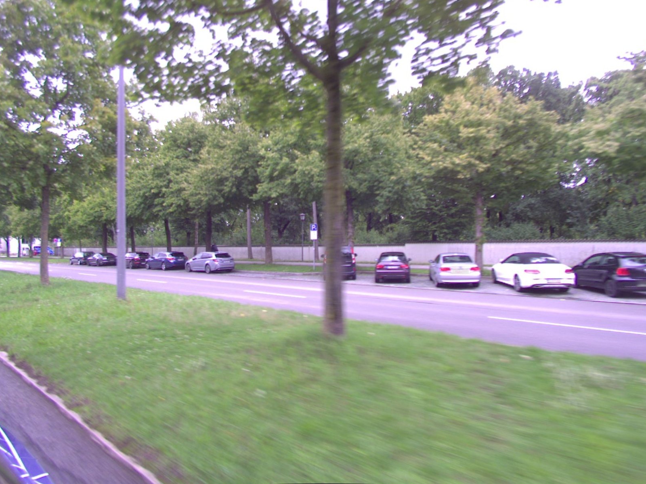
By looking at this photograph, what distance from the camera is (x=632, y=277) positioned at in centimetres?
1272

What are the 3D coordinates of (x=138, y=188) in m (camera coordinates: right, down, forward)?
(-15.14, -4.25, 33.19)

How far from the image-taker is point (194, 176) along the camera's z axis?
2627 cm

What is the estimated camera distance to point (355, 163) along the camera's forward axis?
80.4 ft

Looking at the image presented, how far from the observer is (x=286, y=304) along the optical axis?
11.4 meters

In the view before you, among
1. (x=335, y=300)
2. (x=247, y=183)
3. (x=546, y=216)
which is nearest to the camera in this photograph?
(x=335, y=300)

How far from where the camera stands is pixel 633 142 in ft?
46.1

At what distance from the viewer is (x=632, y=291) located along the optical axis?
12700 mm

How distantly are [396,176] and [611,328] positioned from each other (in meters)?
14.6

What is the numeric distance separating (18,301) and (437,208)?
27927 millimetres

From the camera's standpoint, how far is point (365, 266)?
3060 centimetres

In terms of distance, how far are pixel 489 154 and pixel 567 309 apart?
8899 millimetres

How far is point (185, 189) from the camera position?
28.2 m

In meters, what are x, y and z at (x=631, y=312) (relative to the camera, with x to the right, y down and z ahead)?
(7.76, 1.73, 10.06)

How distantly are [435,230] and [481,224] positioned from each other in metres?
12.1

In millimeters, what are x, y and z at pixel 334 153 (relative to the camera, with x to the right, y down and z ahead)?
(136, -971, 4551)

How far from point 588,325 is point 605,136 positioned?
9.49m

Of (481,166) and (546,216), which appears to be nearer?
(481,166)

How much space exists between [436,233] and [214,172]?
704 inches

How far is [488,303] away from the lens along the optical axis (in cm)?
1211

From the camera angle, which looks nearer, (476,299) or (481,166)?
(476,299)

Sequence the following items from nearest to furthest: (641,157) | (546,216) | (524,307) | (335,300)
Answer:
(524,307) < (335,300) < (641,157) < (546,216)

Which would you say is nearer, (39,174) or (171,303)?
(171,303)
